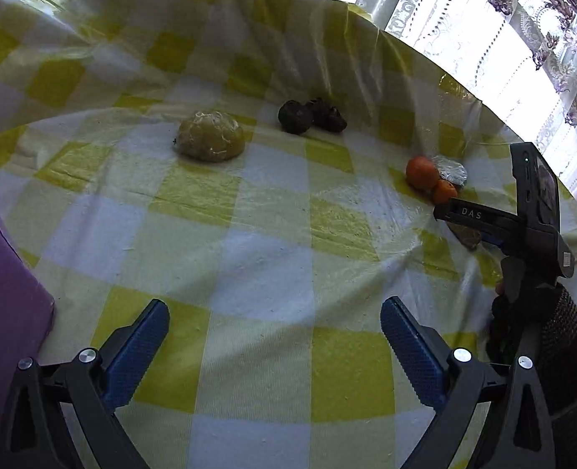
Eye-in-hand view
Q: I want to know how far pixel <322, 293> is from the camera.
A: Approx. 15.7 cm
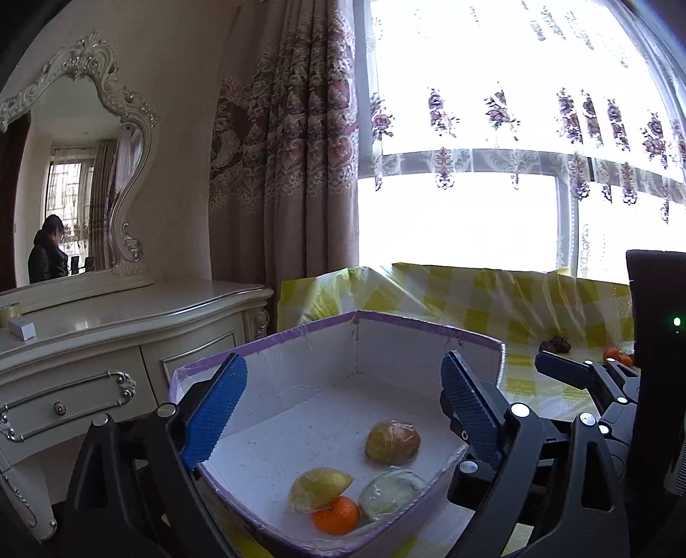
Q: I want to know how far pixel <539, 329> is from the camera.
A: Approx. 49.9 cm
